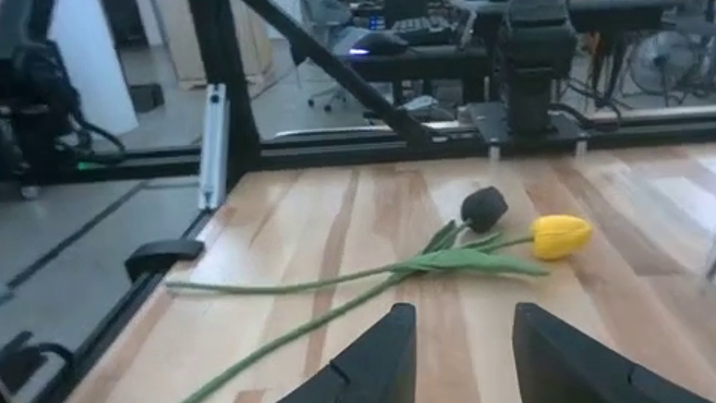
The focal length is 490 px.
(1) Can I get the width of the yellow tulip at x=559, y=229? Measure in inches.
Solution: Close to 1.7 in.
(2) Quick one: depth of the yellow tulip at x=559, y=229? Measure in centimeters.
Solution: 36.6 cm, roughly.
